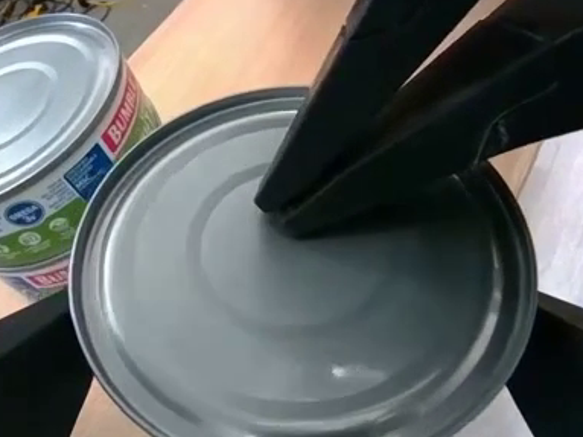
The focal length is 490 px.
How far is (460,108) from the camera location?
0.251ft

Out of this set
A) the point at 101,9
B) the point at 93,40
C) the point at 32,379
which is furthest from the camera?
the point at 101,9

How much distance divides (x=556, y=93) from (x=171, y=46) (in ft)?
0.716

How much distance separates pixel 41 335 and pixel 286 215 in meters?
0.048

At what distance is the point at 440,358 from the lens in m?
0.084

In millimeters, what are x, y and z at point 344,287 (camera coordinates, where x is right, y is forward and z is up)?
(9, 91, -13)

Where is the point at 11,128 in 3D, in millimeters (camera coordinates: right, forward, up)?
(-84, 140, 27)

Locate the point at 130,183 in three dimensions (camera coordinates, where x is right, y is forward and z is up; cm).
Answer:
(-3.6, 10.6, 0.8)

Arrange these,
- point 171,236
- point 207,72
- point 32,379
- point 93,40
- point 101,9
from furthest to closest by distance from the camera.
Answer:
point 101,9 → point 207,72 → point 93,40 → point 171,236 → point 32,379

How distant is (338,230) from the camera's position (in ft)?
0.318

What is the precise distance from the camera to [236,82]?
0.228 metres

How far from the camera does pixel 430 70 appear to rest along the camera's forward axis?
0.085 meters

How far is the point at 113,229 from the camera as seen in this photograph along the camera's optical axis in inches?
3.93

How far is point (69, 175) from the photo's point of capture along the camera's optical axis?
0.135 meters

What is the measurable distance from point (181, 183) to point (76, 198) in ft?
0.168

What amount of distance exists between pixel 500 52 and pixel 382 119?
0.81 inches

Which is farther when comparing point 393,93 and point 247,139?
point 247,139

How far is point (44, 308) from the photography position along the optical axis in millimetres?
85

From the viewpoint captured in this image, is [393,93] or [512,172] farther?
[512,172]

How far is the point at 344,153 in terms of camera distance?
0.089 m

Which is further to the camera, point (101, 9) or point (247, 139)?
point (101, 9)
